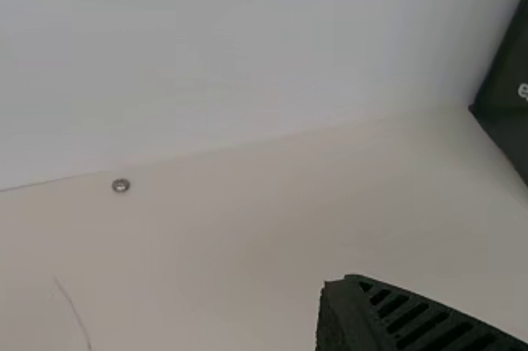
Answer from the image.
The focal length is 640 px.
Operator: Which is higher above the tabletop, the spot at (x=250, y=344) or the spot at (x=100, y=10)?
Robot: spot at (x=100, y=10)
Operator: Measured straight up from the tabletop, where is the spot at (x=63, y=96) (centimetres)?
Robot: 8.4
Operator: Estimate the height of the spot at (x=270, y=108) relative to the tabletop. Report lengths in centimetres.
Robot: 3.6
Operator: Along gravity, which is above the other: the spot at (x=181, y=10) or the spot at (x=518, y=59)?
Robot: spot at (x=181, y=10)
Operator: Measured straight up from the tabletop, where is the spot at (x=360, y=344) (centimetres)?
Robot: 30.3
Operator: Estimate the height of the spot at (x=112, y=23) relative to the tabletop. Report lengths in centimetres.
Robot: 13.7
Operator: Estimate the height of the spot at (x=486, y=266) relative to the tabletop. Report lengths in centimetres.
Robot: 0.0
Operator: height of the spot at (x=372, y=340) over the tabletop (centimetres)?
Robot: 30.3
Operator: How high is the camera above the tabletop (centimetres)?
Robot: 39.5
